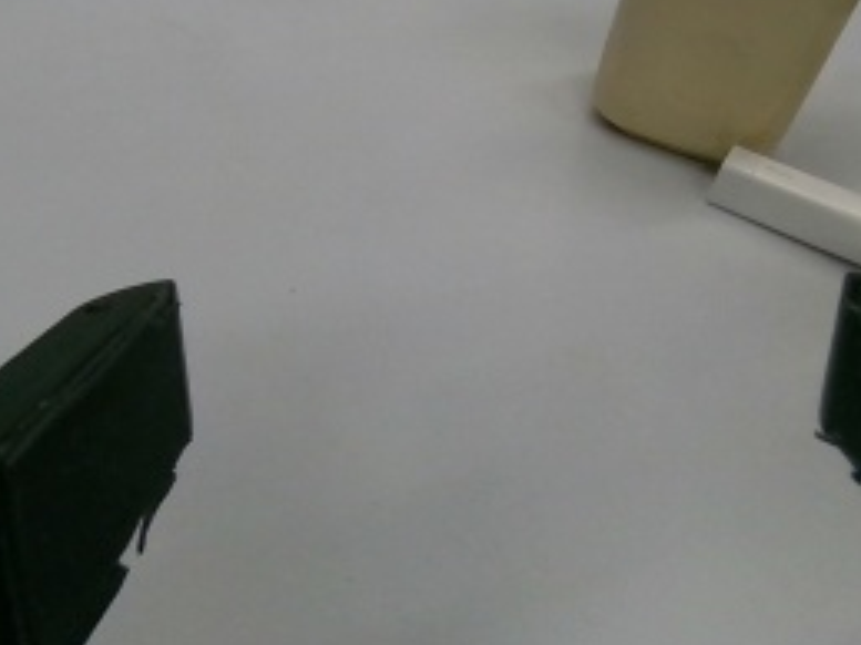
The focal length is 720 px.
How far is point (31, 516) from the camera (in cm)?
6.1
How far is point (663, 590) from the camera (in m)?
0.172
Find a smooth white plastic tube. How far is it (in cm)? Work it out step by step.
Position in the image: (769, 191)
Endpoints: (829, 250), (850, 194)
Apparent size = sqrt((850 - 829)^2 + (250 - 194)^2) = 60 px
Actual size: about 2.2 cm
Distance from the camera = focal length * actual size / apparent size = 720 * 2.2 / 60 = 26.4 cm
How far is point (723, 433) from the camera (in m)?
0.208
